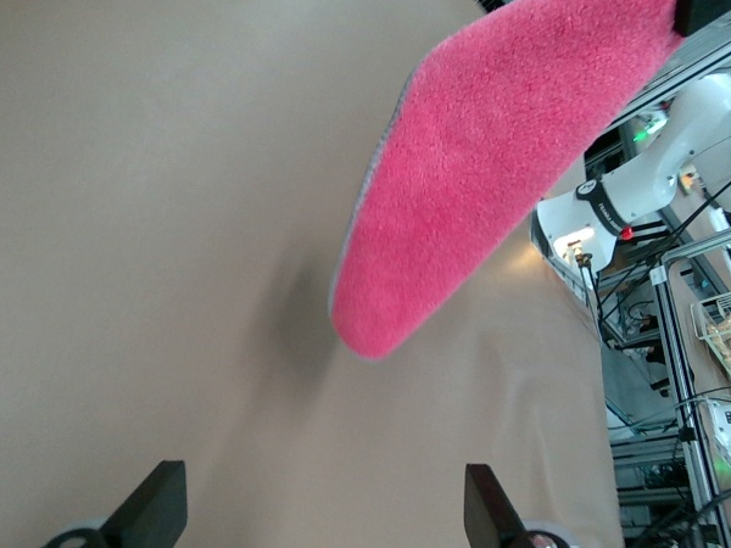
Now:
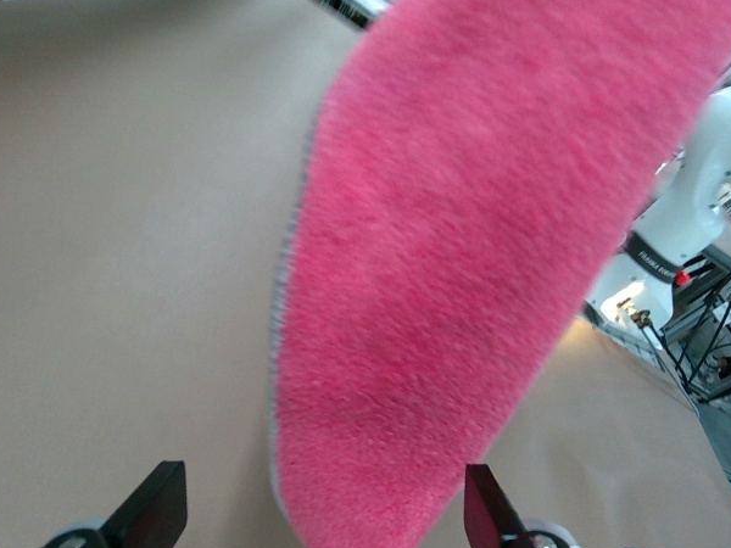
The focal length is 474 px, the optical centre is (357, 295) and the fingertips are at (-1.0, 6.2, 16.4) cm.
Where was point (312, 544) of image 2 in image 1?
[345, 325]
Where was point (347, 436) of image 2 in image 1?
[389, 259]
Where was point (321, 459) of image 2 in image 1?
[369, 271]
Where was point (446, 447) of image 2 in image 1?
[438, 276]
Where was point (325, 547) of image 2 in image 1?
[353, 327]
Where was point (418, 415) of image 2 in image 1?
[430, 254]
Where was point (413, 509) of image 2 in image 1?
[410, 312]
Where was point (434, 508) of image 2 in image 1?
[421, 314]
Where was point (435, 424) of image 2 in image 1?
[437, 261]
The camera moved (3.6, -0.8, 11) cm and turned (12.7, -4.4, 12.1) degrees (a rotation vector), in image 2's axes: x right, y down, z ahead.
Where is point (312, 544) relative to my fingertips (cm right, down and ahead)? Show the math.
Match in image 1: (345, 325)
Lens distortion: small
With the camera's turn undone = (345, 325) rotated by (-12.7, 4.4, -12.1) degrees = (400, 431)
Shift in y = 431 − 544 = -113 px
Pixels from centre = 431 − 295 = 136 px
Depth = (focal length × move down − pixels from centre × move ahead) / shift = (474 × (-0.8) − 136 × 11) / (-113) = (-379.2 − 1496) / (-113) = -1875.2 / (-113) = 16.6 cm
Right of the camera = (x − centre x) × depth / focal length = (312 − 357) × 16.6 / 474 = -1.6 cm
Down from the camera = (y − centre y) × depth / focal length = (544 − 295) × 16.6 / 474 = 8.7 cm
From the fingertips = (right, down, depth) − fingertips = (-1.6, 8.7, 16.6) − (-1.0, 6.2, 16.4) = (-0.6, 2.5, 0.2) cm
Between the fingers? no
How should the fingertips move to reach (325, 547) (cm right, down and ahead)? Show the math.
Match in image 1: (353, 327)
Lens distortion: small
With the camera's turn undone = (353, 327) rotated by (-12.7, 4.4, -12.1) degrees = (408, 432)
Shift in y = 432 − 547 = -115 px
Pixels from centre = 432 − 295 = 137 px
Depth = (focal length × move down − pixels from centre × move ahead) / shift = (474 × (-0.8) − 137 × 11) / (-115) = (-379.2 − 1507) / (-115) = -1886.2 / (-115) = 16.4 cm
Right of the camera = (x − centre x) × depth / focal length = (325 − 357) × 16.4 / 474 = -1.1 cm
Down from the camera = (y − centre y) × depth / focal length = (547 − 295) × 16.4 / 474 = 8.7 cm
From the fingertips = (right, down, depth) − fingertips = (-1.1, 8.7, 16.4) − (-1.0, 6.2, 16.4) = (-0.1, 2.5, 0.0) cm
Between the fingers? no
